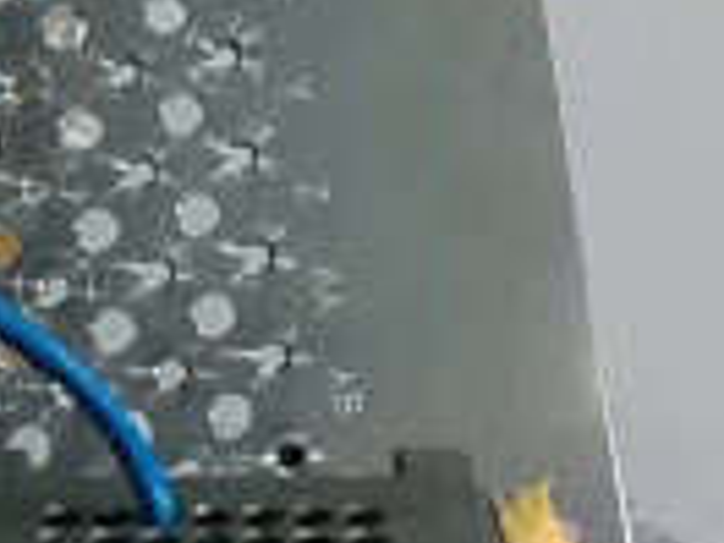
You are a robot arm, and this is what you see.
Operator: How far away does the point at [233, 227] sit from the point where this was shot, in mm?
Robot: 320 mm.
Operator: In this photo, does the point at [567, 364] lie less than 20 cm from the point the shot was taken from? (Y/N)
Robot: N.
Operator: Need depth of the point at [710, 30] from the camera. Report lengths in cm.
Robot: 33.9 cm.
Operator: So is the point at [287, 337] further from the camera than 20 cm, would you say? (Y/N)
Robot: Y.
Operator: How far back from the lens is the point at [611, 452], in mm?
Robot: 326 mm.
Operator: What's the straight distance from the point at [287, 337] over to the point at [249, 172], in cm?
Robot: 3.3 cm.
